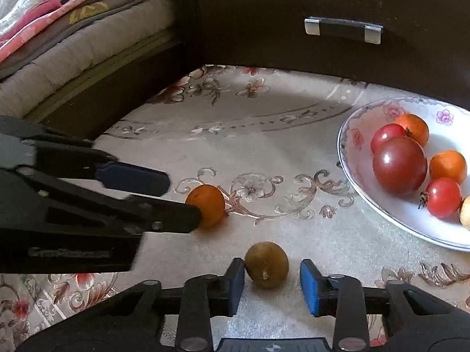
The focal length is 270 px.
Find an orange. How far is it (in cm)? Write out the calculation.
Position in the image: (207, 198)
Opposite edges: (196, 186), (218, 221)
Size in pixels = √((218 - 196)² + (221 - 186)²) = 41 px
True size ≈ 3.1 cm
Depth = focal length · true size / size in pixels = 270 · 3.1 / 41 = 20.4 cm
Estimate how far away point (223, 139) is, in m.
0.273
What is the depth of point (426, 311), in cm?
6.9
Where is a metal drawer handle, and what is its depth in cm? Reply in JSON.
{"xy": [369, 33], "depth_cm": 24.0}
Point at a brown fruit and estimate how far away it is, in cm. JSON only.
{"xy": [266, 262], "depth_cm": 15.3}
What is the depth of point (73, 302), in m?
0.157
